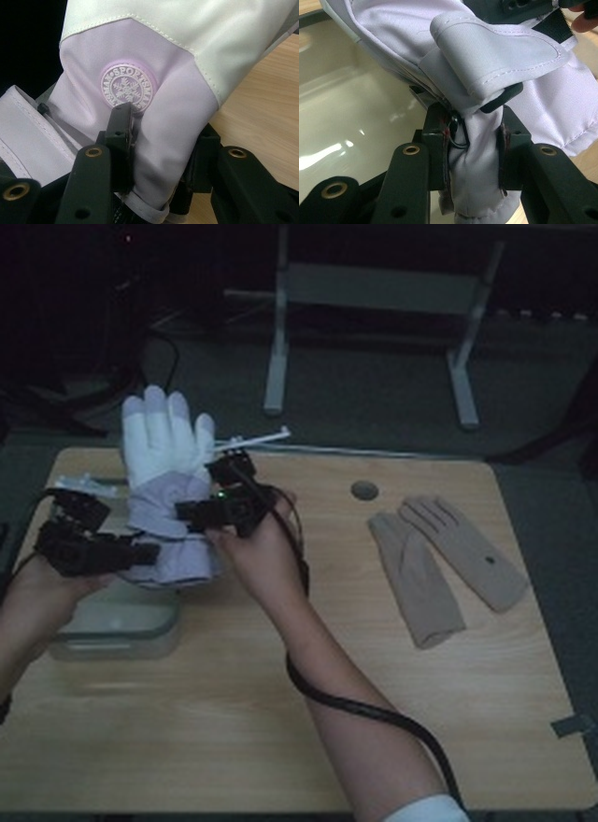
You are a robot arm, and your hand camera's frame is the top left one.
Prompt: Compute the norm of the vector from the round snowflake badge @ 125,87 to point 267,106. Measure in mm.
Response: It's about 261 mm.

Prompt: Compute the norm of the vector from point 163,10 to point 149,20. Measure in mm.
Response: It's about 6 mm.

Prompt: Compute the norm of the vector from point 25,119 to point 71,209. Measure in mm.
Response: It's about 73 mm.

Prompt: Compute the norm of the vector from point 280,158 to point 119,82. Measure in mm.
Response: It's about 242 mm.

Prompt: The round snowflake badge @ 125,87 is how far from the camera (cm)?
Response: That's 8.8 cm.

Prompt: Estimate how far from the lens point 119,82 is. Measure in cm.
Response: Around 8.8 cm.

